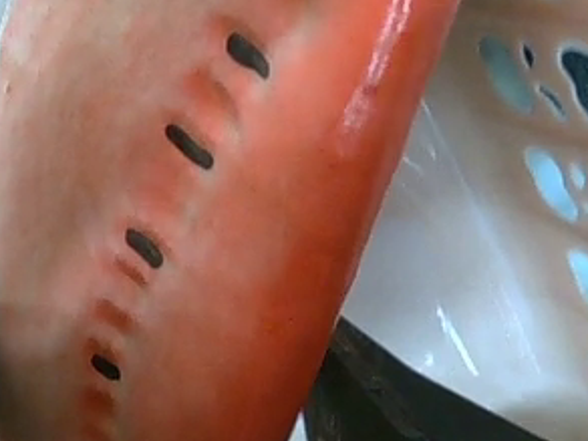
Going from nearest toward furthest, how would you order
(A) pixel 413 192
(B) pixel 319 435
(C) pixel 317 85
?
(C) pixel 317 85, (B) pixel 319 435, (A) pixel 413 192

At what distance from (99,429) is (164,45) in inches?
2.07

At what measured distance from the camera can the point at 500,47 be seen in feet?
0.446

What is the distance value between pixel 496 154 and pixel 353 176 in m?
0.078

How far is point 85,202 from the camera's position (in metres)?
0.100

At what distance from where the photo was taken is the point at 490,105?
153 mm

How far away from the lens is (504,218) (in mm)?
168

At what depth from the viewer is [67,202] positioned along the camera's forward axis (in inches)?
3.99

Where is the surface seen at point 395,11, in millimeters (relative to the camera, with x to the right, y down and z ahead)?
(10, -22, 83)

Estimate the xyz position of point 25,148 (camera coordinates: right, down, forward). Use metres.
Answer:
(-0.036, -0.010, 0.103)

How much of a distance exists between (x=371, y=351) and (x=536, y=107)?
0.052 meters

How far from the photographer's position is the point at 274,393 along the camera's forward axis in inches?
3.85

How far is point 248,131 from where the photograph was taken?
0.293 ft

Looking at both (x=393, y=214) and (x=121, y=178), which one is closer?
(x=121, y=178)

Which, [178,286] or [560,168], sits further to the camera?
[560,168]

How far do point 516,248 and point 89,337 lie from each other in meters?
0.100

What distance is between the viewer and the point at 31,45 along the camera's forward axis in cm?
10.0

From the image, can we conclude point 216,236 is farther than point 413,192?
No

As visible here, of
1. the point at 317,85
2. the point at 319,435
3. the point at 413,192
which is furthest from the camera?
the point at 413,192

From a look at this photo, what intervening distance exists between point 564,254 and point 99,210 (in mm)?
101

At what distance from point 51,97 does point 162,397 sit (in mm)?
41

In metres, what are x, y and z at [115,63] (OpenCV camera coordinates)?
(-0.022, -0.019, 0.095)

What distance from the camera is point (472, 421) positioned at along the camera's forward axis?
0.315 ft
